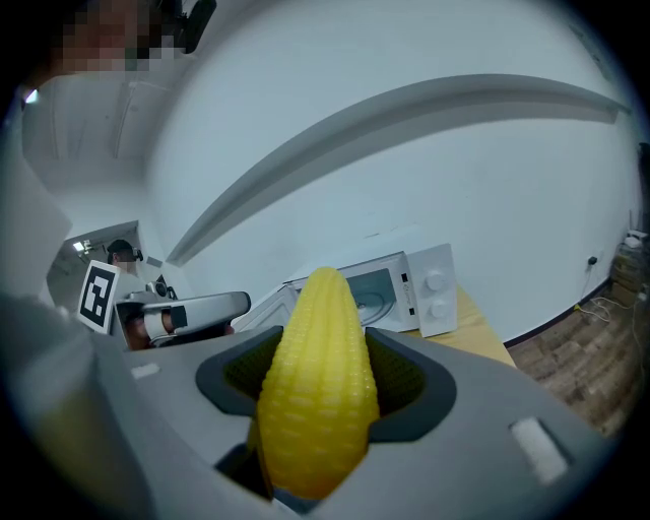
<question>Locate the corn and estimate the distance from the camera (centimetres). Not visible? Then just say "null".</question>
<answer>column 319, row 376, 7 cm</answer>
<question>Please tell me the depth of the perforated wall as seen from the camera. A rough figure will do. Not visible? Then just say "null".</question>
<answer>null</answer>
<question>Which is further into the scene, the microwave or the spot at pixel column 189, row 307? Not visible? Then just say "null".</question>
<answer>The microwave</answer>
